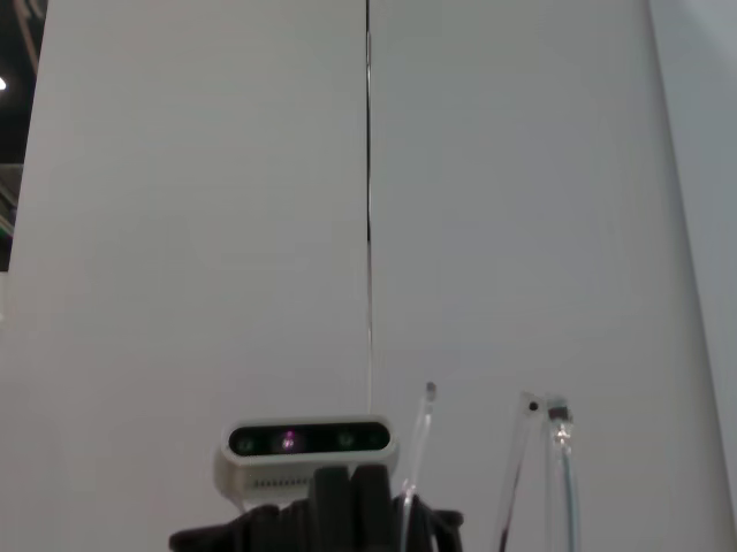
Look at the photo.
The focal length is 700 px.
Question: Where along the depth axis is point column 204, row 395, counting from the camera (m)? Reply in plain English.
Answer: About 0.734 meters from the camera.

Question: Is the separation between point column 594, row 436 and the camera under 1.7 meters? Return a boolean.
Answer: True

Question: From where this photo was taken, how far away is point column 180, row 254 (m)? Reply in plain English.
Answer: 0.773 meters, roughly.

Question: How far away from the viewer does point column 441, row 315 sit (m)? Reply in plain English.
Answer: Its depth is about 0.757 meters.

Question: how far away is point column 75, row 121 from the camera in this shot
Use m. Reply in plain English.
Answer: 0.812 meters or so.

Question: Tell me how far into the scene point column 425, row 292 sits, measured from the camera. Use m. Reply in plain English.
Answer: Depth: 0.763 meters.

